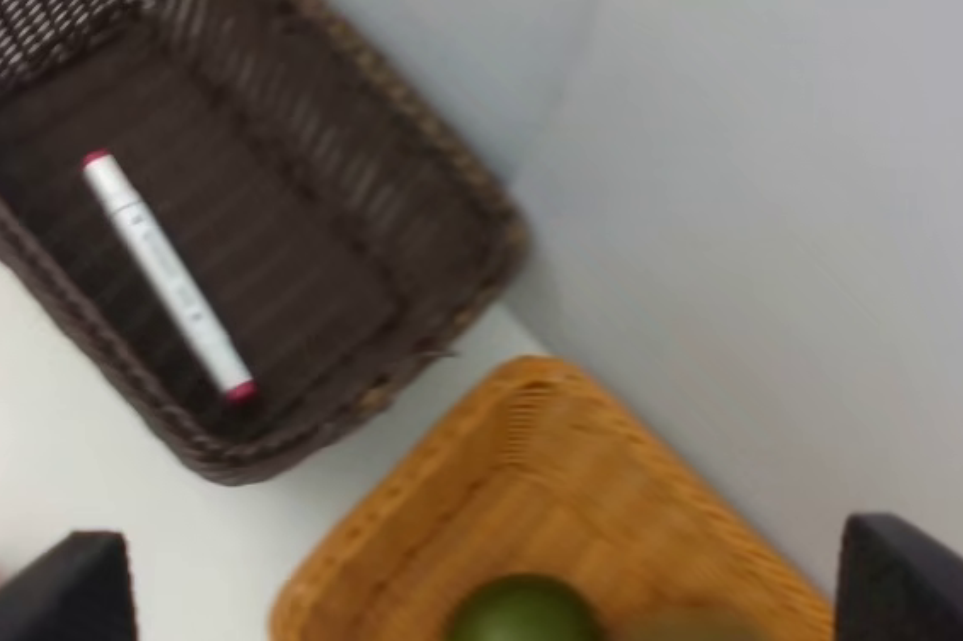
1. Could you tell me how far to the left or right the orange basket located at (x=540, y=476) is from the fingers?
4.3 cm right.
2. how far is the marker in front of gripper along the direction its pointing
40.0 cm.
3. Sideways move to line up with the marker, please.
16.5 cm left.
